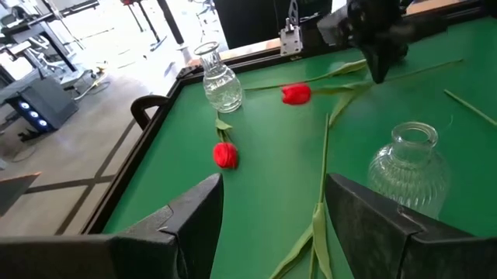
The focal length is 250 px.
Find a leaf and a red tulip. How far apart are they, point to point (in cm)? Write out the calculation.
Leaf: at (296, 254), depth: about 26.4 cm
Red tulip: at (296, 91), depth: about 42.6 cm
Offset across the image: about 20.6 cm
Depth offset = 42.6 - 26.4 = 16.2 cm
Total distance = sqrt(offset across the image^2 + depth offset^2) = sqrt(20.6^2 + 16.2^2) = 26.2 cm
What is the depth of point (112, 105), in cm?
301.5
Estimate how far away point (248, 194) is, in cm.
35.5
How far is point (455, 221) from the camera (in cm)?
25.1
